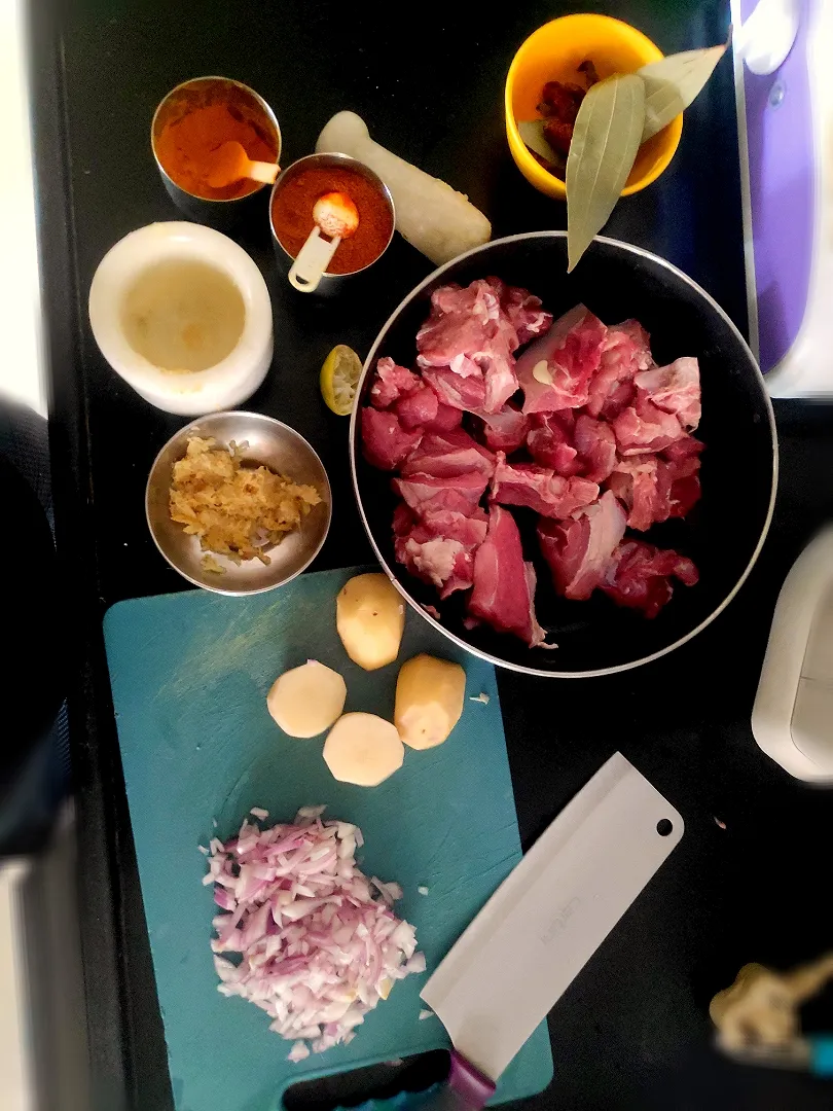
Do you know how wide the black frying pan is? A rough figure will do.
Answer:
I'd put it at 10 in.
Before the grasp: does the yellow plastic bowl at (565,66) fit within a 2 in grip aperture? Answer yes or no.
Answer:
No
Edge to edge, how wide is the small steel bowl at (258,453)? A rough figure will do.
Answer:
Roughly 4 in.
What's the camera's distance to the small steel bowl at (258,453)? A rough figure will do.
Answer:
Maybe 27 in.
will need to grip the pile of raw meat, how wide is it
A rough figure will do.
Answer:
Something like 8 in.
